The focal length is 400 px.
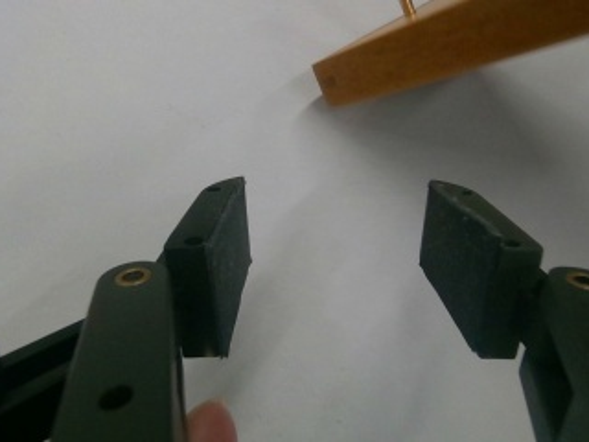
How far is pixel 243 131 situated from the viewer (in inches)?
6.71

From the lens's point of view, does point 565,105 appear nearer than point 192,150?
No

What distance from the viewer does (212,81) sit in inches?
7.16

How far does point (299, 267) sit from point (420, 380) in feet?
0.180

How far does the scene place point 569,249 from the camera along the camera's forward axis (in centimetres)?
16.9

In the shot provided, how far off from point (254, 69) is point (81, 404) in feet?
0.557

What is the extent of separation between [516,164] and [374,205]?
8.3cm

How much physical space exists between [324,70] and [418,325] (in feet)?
0.372

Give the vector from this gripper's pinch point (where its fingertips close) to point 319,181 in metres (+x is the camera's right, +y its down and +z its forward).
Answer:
(0.001, -0.012, 0.056)

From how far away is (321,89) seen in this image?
0.182m

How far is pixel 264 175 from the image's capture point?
0.526ft

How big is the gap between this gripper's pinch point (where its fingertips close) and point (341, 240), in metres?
0.046

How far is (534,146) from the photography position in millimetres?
199

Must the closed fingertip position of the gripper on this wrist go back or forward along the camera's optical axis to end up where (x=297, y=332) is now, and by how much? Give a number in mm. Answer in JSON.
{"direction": "forward", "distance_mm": 23}

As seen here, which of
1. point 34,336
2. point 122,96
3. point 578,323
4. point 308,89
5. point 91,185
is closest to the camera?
point 578,323

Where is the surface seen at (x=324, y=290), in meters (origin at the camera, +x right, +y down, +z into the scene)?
(0.011, 0.024, 0.140)

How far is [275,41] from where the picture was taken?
0.668 ft

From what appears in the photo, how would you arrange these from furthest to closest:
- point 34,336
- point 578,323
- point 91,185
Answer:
point 91,185 → point 34,336 → point 578,323

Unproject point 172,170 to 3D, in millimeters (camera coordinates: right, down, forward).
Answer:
(-47, -19, 154)

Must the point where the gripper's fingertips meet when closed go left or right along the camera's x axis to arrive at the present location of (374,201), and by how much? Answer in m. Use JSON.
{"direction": "right", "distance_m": 0.024}

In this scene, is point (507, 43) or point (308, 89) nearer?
point (507, 43)

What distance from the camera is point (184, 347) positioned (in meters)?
0.083

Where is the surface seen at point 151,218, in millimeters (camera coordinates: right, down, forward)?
(-50, -1, 142)

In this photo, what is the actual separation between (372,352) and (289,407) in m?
0.032

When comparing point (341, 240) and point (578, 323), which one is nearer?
point (578, 323)

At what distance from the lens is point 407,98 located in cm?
20.1

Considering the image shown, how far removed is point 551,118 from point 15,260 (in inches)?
9.95
